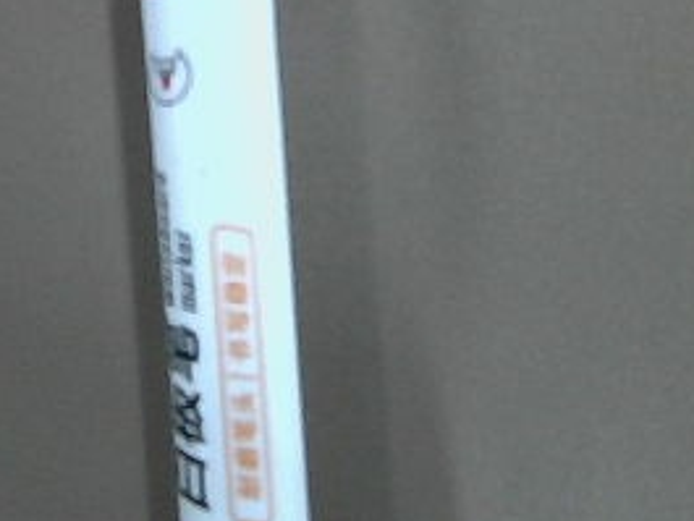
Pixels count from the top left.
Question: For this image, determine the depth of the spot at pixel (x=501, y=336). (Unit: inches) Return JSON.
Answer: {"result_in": 6.3}

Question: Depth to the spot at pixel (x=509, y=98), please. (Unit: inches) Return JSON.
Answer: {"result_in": 6.1}

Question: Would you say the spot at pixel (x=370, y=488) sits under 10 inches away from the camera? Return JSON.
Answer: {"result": true}

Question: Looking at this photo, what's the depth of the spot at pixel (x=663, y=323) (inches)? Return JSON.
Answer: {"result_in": 6.4}

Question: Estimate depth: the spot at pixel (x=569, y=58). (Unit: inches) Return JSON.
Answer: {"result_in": 6.2}

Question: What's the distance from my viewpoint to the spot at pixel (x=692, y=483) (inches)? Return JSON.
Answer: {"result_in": 6.5}

